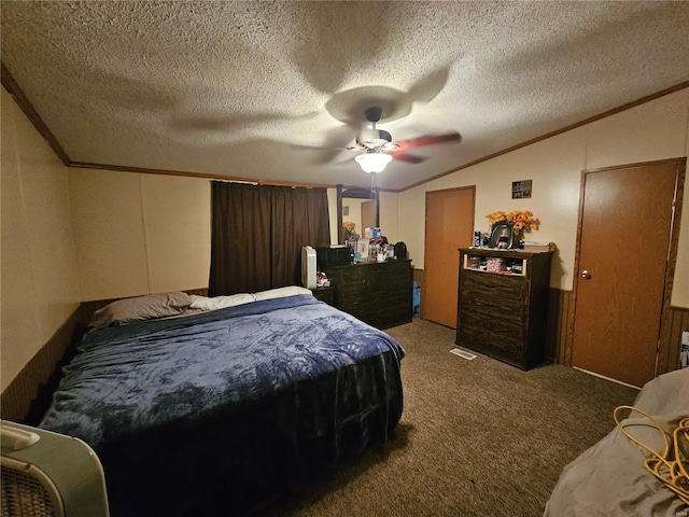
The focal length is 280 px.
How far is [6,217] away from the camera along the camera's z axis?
135 centimetres

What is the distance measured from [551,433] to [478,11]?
2671mm

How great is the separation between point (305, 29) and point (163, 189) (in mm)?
2439

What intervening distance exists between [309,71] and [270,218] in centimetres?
219

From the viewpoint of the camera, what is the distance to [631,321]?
99.7 inches

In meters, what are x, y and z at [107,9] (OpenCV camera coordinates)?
(-0.97, -1.02, 1.13)

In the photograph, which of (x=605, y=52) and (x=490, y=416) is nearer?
(x=605, y=52)

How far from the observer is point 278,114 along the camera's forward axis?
6.90ft

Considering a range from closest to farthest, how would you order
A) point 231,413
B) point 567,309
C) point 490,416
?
point 231,413 < point 490,416 < point 567,309

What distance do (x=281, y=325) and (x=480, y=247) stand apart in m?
2.57

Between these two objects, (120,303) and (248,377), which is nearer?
(248,377)

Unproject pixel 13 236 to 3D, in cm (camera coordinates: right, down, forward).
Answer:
(-168, -11, 140)

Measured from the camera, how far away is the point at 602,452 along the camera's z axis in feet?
3.25

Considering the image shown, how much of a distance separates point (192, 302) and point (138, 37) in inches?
87.0

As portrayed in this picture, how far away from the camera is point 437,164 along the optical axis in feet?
12.0

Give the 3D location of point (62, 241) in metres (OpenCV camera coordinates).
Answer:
(-2.29, -0.14, 2.24)

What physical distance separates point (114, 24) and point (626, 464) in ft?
8.42

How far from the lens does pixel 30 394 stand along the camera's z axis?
146 cm

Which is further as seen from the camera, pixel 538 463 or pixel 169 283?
pixel 169 283

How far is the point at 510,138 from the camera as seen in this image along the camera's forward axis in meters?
2.98

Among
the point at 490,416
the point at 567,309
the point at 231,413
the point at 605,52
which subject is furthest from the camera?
the point at 567,309

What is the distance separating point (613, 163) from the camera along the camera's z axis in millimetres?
2576

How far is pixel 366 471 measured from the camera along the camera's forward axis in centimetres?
172
